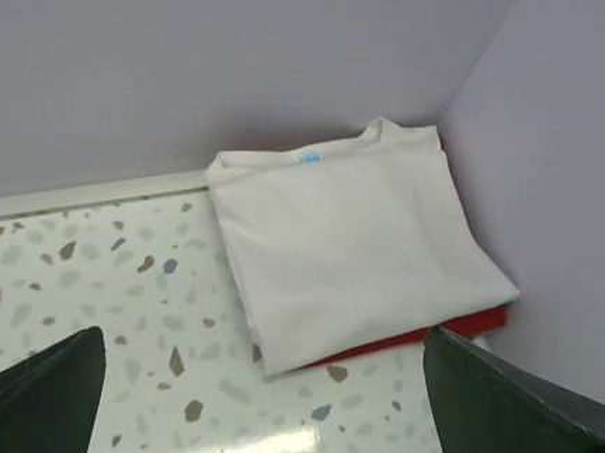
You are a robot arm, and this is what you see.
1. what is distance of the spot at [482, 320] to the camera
526 mm.
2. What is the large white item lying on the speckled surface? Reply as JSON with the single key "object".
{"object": "folded cloth"}
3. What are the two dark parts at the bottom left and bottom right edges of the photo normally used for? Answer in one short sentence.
They are gripper fingers used to grasp and hold objects.
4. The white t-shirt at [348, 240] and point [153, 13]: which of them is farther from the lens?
The white t-shirt at [348, 240].
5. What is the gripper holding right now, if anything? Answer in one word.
Nothing
